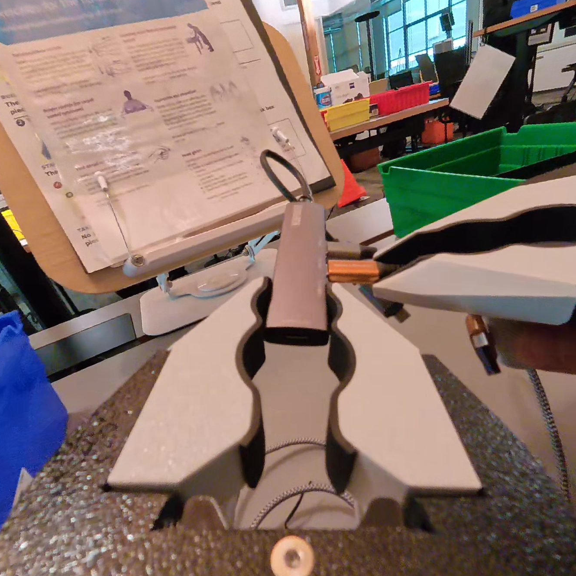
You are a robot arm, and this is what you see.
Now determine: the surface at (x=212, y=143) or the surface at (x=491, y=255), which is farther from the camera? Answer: The surface at (x=212, y=143).
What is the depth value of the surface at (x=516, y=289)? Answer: 109mm.
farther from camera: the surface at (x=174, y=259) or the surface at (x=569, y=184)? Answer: The surface at (x=174, y=259).
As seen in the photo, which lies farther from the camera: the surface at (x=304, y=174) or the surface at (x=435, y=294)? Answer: The surface at (x=304, y=174).
